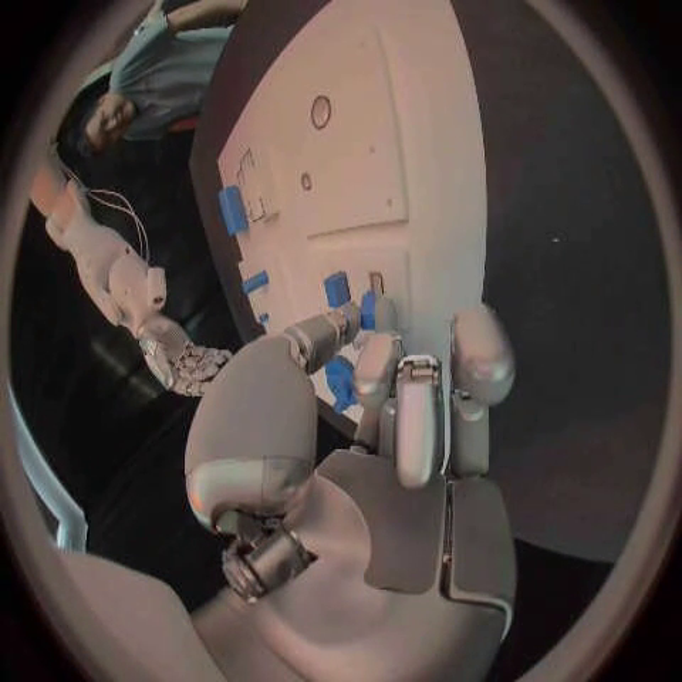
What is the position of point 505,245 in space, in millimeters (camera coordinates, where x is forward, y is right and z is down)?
(85, 93, -44)

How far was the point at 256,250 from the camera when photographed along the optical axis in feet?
0.894

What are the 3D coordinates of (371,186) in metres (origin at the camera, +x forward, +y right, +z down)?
(0.118, 0.018, -0.084)

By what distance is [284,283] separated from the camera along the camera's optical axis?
0.252 meters

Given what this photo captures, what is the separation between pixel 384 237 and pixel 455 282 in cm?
5.7

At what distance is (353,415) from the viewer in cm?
29.2

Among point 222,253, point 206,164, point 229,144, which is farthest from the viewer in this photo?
point 222,253

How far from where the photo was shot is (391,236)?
0.428 feet

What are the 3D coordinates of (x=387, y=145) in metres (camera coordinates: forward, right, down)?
(0.098, 0.027, -0.099)

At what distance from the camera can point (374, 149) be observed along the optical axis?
0.104 metres

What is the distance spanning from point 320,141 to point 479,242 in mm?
132

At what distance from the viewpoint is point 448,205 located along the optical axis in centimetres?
9.7

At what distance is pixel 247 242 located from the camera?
0.935ft

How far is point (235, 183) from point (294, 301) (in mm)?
189

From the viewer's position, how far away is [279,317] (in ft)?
0.978

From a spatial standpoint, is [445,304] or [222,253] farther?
[222,253]

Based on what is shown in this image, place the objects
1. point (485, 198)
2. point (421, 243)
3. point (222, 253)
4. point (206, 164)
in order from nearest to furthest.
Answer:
point (485, 198) → point (421, 243) → point (206, 164) → point (222, 253)

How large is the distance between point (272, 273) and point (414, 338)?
0.208 metres

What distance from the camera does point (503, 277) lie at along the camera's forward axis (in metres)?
0.092

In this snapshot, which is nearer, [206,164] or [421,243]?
[421,243]

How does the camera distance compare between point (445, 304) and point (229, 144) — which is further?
point (229, 144)

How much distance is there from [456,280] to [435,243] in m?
0.024

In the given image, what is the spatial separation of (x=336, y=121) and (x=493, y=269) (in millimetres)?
136
